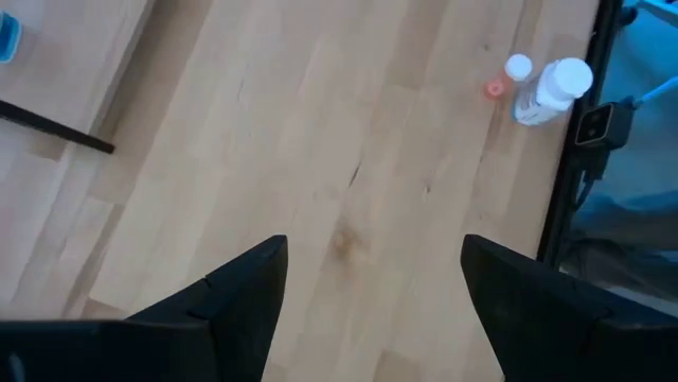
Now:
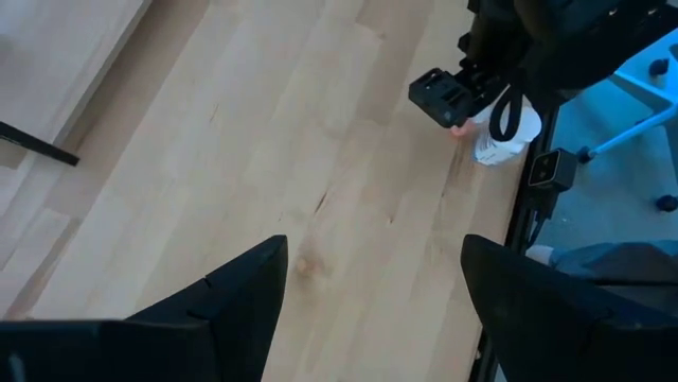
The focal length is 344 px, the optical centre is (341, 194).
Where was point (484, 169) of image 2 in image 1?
[526, 130]
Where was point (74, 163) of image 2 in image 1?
[111, 151]
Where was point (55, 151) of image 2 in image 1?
[91, 140]
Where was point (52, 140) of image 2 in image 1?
[88, 130]
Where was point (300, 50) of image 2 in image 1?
[322, 16]
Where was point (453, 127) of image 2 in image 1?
[490, 87]
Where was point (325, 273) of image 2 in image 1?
[362, 247]
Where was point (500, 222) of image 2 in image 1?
[544, 185]
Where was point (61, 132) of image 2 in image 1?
[95, 121]
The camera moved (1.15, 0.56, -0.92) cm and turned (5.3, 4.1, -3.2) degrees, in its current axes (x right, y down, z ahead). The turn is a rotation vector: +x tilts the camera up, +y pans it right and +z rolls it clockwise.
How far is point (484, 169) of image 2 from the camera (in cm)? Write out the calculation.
Same point in image 1: (526, 130)
Lens distortion: small
Without the rotation = (526, 130) rotated by (-5.3, -4.1, 3.2) degrees = (496, 173)
Parallax in x = 496 - 484 = 12 px
Pixels from centre = 496 - 341 = 155 px
Depth = (focal length * move right - pixels from centre * move ahead) / parallax = (344 * 1.15 - 155 * (-0.92)) / 12 = (395.6 - (-142.6)) / 12 = 538.2 / 12 = 44.9 cm
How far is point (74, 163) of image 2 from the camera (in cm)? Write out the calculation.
Same point in image 1: (111, 151)
Lens distortion: small
Without the rotation = (111, 151) rotated by (-5.3, -4.1, 3.2) degrees = (78, 168)
Parallax in y = 168 - 163 = 5 px, too small to triangulate
Estimated depth ~ 39.2 cm
